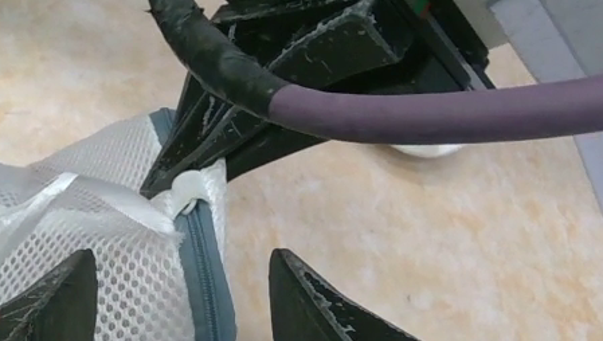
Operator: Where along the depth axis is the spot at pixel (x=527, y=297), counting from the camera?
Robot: I'd say 23.3 in.
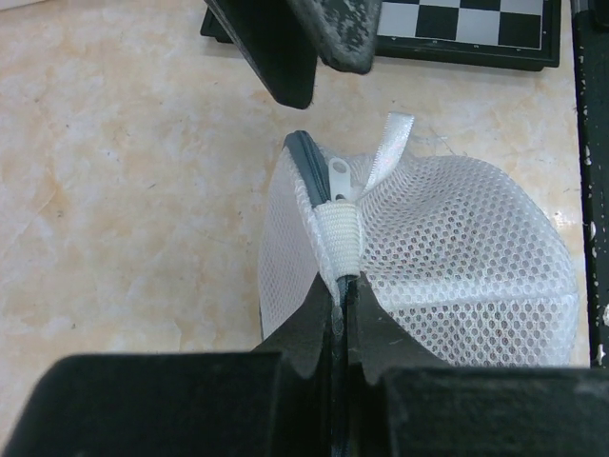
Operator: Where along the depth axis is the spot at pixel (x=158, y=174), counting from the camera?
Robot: I'd say 14.8 in.
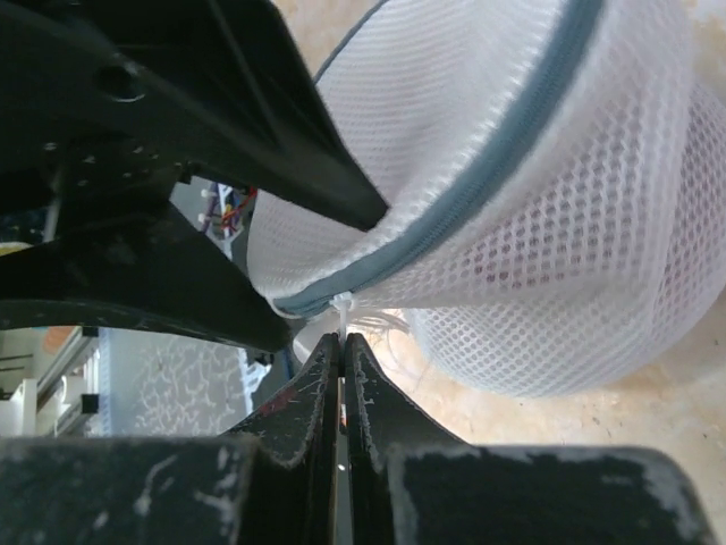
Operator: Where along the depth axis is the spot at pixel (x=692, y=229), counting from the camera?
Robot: I'd say 5.6 in.
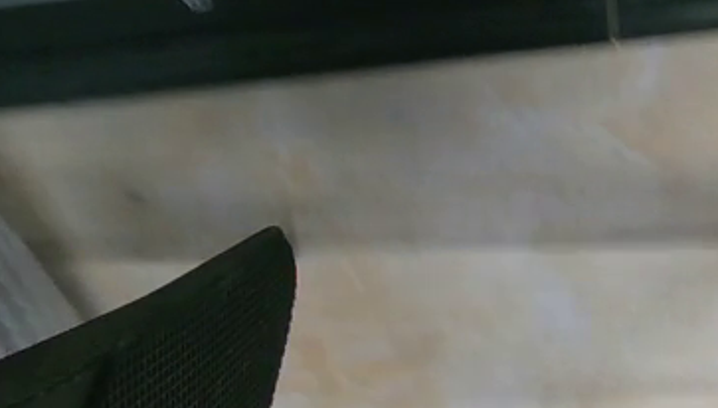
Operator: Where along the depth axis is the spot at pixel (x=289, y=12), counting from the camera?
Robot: I'd say 4.8 in.
